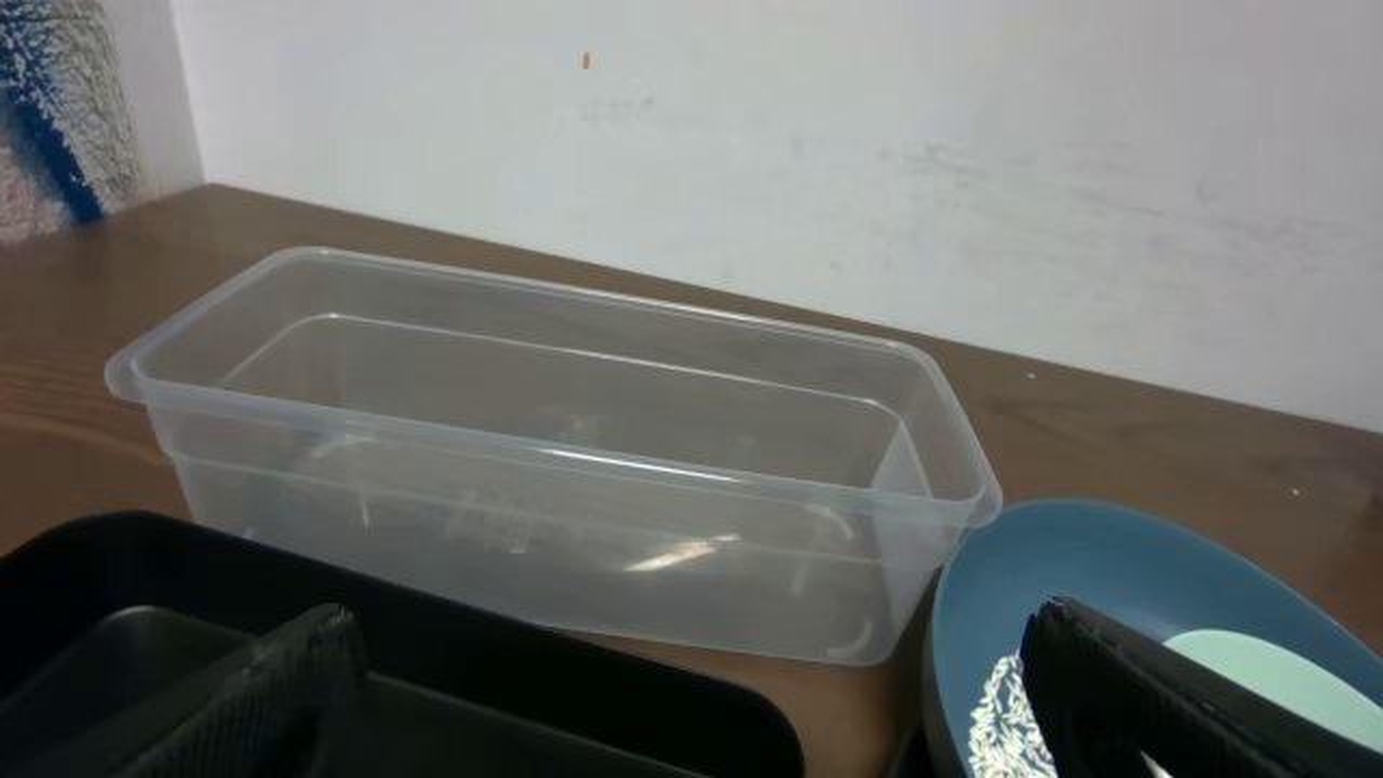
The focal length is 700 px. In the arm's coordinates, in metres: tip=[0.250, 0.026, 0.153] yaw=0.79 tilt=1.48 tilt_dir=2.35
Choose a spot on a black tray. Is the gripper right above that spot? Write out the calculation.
Black tray: pixel (141, 593)
Going straight down, the gripper lands: below the picture
Error right in the picture ≈ -0.191 m
Error up in the picture ≈ 0.126 m
Picture right, in the arm's axes = (cos(yaw), sin(yaw)) = (cos(0.79), sin(0.79)) = (0.704, 0.710)
Picture up, in the arm's axes = (-sin(yaw), cos(yaw)) = (-0.710, 0.704)
Move = error right × picture right + error up × picture up = -0.191 × (0.704, 0.710) + 0.126 × (-0.710, 0.704) = (-0.224, -0.047) m
Target = tip + move = (0.250, 0.026) + (-0.224, -0.047) = (0.026, -0.021) m
Distance to move = √((-0.224)² + (-0.047)²) = 0.229 m
Lined up (within 0.02 m)? 0.229 ≥ 0.02, so no
